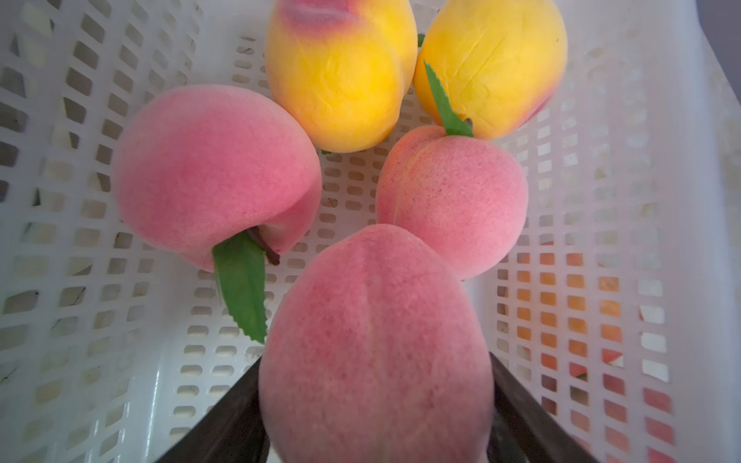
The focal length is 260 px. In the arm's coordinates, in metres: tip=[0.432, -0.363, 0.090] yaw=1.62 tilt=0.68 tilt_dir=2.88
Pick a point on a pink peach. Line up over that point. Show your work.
Pink peach: at (375, 352)
Spot straight below the gripper: (373, 369)
Error right in the image ≈ -0.007 m
Error up in the image ≈ 0.014 m
Image right, in the arm's axes = (cos(yaw), sin(yaw)) = (cos(1.62), sin(1.62)) = (-0.049, 0.999)
Image up, in the arm's axes = (-sin(yaw), cos(yaw)) = (-0.999, -0.049)
Move = error right · image right + error up · image up = -0.007 · (-0.049, 0.999) + 0.014 · (-0.999, -0.049) = (-0.014, -0.008) m
New position = tip + move = (0.432, -0.363) + (-0.014, -0.008) = (0.418, -0.371) m
Length of the move = √((-0.014)² + (-0.008)²) = 0.016 m
Lined up already (within 0.02 m)? 0.016 < 0.02, so yes
